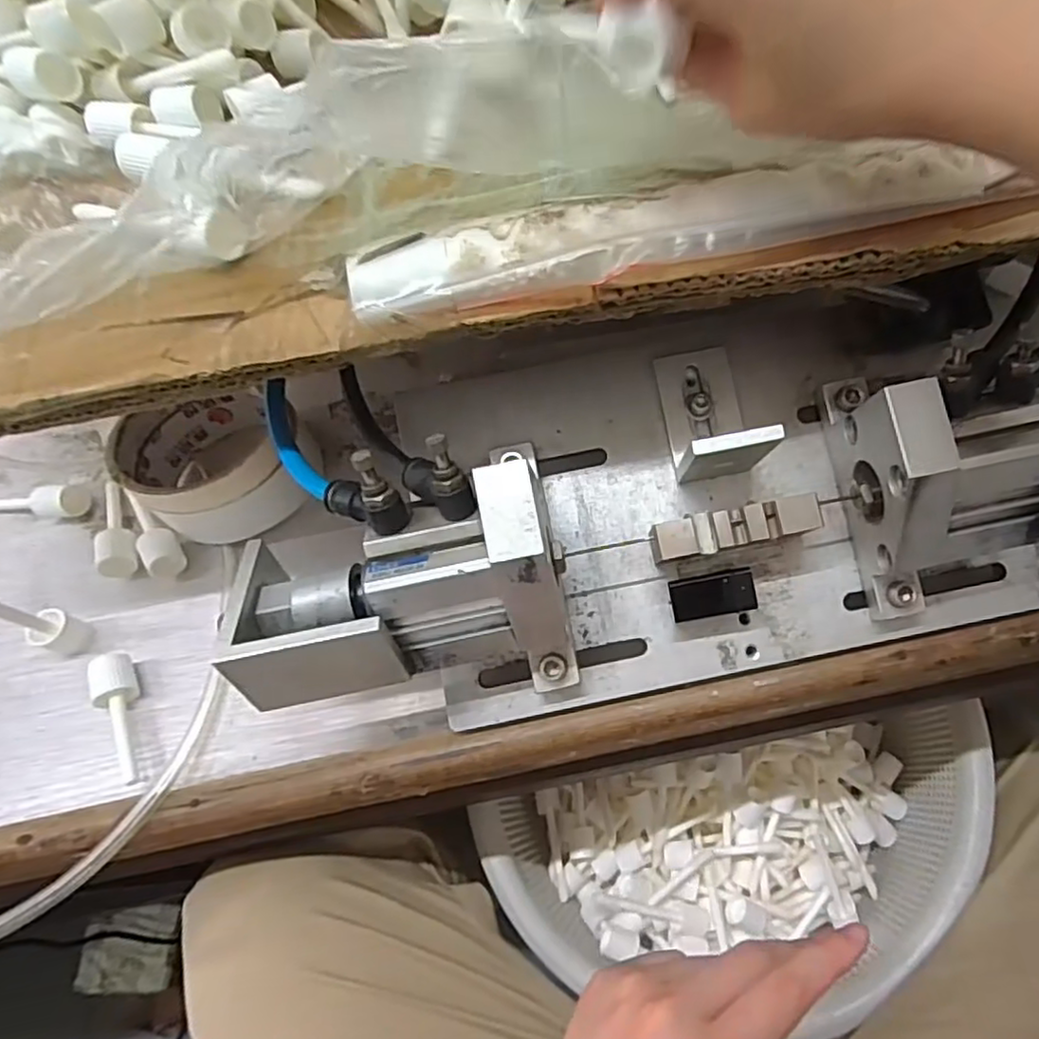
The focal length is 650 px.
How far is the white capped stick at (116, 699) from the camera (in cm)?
31.5
